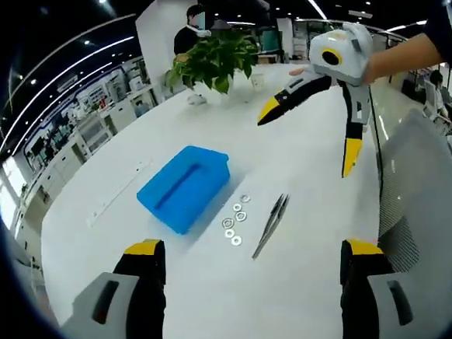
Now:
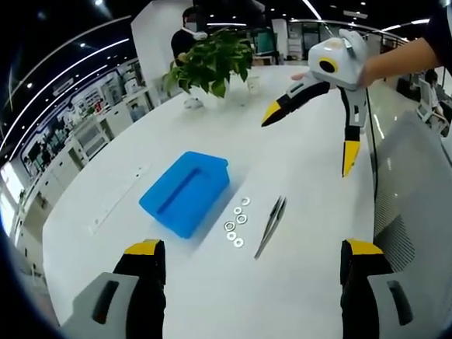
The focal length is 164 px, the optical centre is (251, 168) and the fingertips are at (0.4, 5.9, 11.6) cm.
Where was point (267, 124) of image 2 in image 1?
[266, 121]
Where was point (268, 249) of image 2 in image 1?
[267, 248]
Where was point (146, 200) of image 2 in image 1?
[144, 194]
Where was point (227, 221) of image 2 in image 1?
[225, 218]
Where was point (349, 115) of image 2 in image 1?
[351, 111]
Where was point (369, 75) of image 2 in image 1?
[373, 72]
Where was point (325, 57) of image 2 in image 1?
[328, 47]
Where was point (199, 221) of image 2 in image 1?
[197, 217]
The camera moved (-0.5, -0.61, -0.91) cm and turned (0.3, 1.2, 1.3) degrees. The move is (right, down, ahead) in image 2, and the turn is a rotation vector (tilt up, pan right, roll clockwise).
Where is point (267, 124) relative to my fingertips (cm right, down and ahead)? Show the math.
In image 1: (266, 121)
Lens distortion: small
Without the rotation = (266, 121) rotated by (-0.3, -1.2, -1.3) degrees = (261, 122)
Shift in x = 261 − 267 = -6 px, too small to triangulate
Depth by eye ≈ 27.1 cm
Right of the camera ≈ 2.8 cm
Down from the camera ≈ -7.5 cm
From the fingertips = (right, down, depth) − fingertips = (2.8, -7.5, 27.1) − (0.4, 5.9, 11.6) = (2.4, -13.4, 15.5) cm
Between the fingers? no
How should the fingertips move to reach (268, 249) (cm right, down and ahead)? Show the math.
In image 1: (267, 248)
Lens distortion: small
Without the rotation = (267, 248) rotated by (-0.3, -1.2, -1.3) degrees = (265, 249)
Shift in x = 265 − 268 = -3 px, too small to triangulate
Depth by eye ≈ 22.6 cm
Right of the camera ≈ 2.6 cm
Down from the camera ≈ 12.3 cm
From the fingertips = (right, down, depth) − fingertips = (2.6, 12.3, 22.6) − (0.4, 5.9, 11.6) = (2.2, 6.4, 11.0) cm
Between the fingers? no
